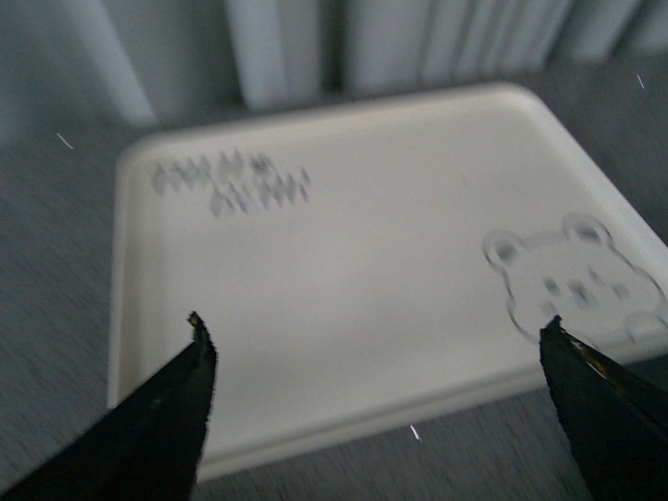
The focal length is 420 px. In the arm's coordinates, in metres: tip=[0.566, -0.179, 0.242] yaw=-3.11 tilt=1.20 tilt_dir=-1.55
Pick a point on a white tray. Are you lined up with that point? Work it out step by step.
White tray: at (372, 303)
Where the gripper would land if lowered vertically: (338, 477)
Offset right in the image ≈ 0.022 m
Offset up in the image ≈ 0.107 m
Image right, in the arm's axes = (cos(yaw), sin(yaw)) = (cos(-3.11), sin(-3.11)) = (-1.000, -0.032)
Image up, in the arm's axes = (-sin(yaw), cos(yaw)) = (0.032, -1.000)
Move = offset right × image right + offset up × image up = 0.022 × (-1.000, -0.032) + 0.107 × (0.032, -1.000) = (-0.019, -0.108) m
Goal = tip + move = (0.566, -0.179) + (-0.019, -0.108) = (0.547, -0.287) m
Distance to move = √((-0.019)² + (-0.108)²) = 0.110 m
Lined up (within 0.02 m)? 0.110 ≥ 0.02, so no
